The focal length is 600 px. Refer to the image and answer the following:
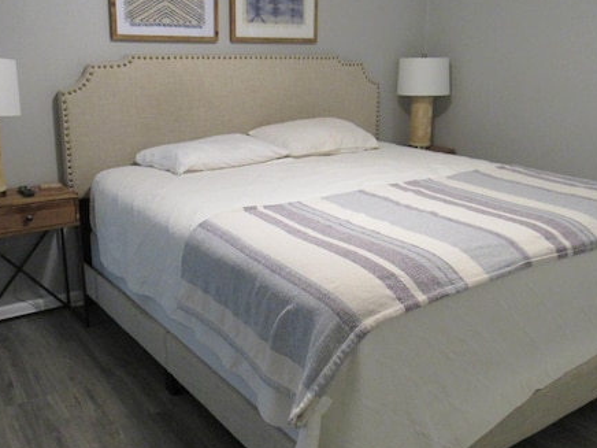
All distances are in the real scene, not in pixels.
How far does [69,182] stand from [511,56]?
267cm

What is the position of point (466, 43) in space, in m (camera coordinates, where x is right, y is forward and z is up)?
(1.12, 3.94, 1.20)

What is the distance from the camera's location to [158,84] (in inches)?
122

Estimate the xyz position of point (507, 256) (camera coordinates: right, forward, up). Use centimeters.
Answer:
(61, 174, -9)

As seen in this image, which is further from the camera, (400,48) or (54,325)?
(400,48)

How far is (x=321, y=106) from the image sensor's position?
3.75 m

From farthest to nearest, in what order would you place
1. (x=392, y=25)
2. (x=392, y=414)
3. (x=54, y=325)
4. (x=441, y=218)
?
(x=392, y=25) > (x=54, y=325) > (x=441, y=218) > (x=392, y=414)

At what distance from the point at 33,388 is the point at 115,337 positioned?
473mm

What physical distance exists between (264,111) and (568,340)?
2170mm

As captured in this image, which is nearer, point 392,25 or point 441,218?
point 441,218

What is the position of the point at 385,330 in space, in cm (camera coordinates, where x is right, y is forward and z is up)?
(21, 147, -26)

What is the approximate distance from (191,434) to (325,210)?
0.89 m

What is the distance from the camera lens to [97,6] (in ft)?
9.59

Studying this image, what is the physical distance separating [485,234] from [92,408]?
4.97 ft

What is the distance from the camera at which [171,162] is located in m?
2.81

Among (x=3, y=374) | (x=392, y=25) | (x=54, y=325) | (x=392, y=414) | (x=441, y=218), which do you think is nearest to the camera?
(x=392, y=414)

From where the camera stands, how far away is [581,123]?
3369 millimetres

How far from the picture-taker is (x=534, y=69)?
3.56m

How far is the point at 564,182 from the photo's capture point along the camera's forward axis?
258 centimetres

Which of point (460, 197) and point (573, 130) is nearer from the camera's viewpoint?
point (460, 197)

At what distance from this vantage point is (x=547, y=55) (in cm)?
347

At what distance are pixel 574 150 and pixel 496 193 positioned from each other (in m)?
1.36

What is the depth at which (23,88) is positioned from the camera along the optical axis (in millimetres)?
2818
